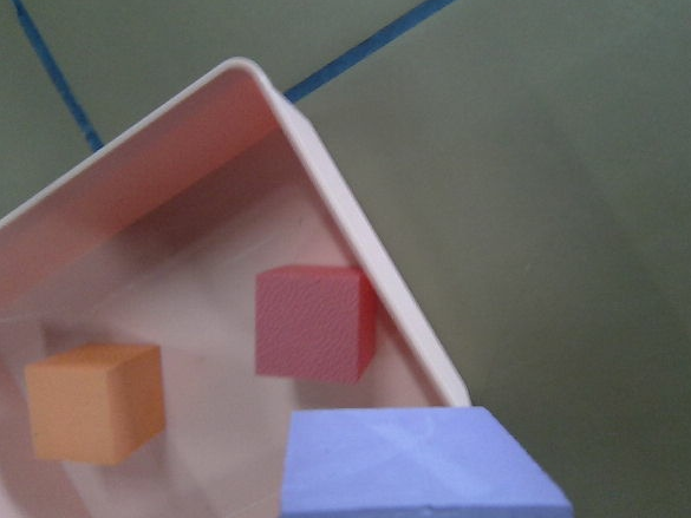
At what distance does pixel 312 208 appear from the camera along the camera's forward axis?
0.366 meters

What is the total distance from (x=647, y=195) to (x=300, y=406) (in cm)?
26.2

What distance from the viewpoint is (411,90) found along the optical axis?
34.7 cm

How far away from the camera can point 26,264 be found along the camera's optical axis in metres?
0.371

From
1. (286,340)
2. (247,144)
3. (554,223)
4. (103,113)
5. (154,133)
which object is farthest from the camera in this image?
(103,113)

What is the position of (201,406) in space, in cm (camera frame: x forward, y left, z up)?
(39.9, 10.4, -10.7)

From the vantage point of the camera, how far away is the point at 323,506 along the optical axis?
0.324ft

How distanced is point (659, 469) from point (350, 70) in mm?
319

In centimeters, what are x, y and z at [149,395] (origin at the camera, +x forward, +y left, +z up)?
(38.6, 13.7, -9.6)

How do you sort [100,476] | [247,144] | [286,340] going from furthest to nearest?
[100,476]
[247,144]
[286,340]

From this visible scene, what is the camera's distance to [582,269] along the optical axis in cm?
33.5

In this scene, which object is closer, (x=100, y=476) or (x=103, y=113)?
(x=103, y=113)

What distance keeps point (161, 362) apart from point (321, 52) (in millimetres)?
246

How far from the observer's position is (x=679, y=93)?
0.314m

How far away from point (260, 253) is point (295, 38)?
0.477 ft

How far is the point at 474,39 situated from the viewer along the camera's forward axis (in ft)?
1.103

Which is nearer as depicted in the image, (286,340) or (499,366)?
(286,340)

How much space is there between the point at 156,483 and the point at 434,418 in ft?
1.131

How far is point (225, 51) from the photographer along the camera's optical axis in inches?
14.63

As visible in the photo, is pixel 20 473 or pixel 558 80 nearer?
pixel 558 80

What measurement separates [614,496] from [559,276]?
0.144m

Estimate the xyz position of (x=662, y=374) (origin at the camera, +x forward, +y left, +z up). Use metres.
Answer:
(0.330, -0.194, -0.071)

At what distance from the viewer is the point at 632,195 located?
0.325m
